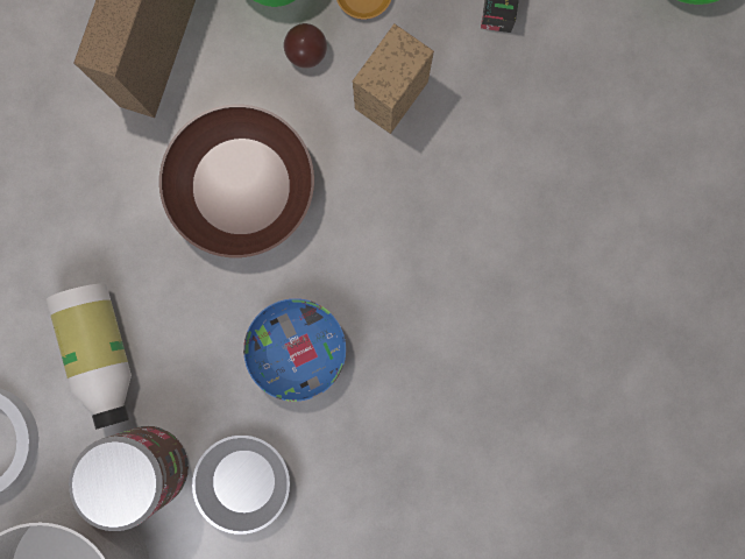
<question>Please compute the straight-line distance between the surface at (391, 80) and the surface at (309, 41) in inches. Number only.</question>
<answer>4.1</answer>
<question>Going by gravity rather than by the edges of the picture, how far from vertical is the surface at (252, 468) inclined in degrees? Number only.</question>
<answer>90</answer>
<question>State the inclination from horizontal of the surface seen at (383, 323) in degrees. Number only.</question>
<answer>0</answer>
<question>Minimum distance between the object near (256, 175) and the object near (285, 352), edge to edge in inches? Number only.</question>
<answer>1.8</answer>
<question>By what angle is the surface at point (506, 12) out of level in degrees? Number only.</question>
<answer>1</answer>
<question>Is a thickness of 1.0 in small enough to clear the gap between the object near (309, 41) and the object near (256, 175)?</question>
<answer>Yep.</answer>
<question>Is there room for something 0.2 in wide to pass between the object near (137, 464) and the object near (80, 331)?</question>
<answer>Yep.</answer>
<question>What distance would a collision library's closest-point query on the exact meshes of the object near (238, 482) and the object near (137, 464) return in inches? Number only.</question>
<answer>0.3</answer>
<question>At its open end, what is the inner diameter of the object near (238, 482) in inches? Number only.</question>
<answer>3.2</answer>
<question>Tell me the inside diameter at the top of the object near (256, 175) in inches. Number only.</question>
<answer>5.2</answer>
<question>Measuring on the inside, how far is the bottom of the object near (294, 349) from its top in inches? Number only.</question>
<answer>1.0</answer>
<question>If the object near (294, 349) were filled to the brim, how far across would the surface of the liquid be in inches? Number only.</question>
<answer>3.5</answer>
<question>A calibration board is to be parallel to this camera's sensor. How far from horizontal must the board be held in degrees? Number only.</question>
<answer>4</answer>
